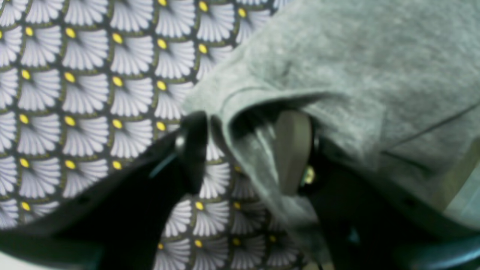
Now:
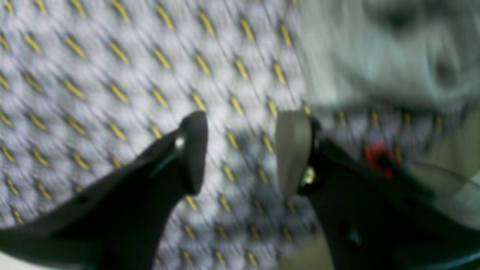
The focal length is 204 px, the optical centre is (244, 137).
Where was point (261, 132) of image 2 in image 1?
hidden
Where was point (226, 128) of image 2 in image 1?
hidden
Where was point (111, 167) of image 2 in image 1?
hidden
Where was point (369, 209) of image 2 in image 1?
on the gripper
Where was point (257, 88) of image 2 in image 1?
hidden
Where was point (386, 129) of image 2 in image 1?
hidden
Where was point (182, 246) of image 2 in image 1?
out of view
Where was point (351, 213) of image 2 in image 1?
on the gripper
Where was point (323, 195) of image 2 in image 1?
on the gripper
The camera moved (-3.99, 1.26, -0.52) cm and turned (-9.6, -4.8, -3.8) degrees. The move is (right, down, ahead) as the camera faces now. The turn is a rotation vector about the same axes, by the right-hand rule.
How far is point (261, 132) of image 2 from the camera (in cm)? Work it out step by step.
Same point in image 1: hidden, so can't triangulate
Estimated depth ≈ 15.1 cm
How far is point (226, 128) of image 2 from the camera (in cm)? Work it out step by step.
Same point in image 1: hidden, so can't triangulate
Estimated depth ≈ 14.9 cm
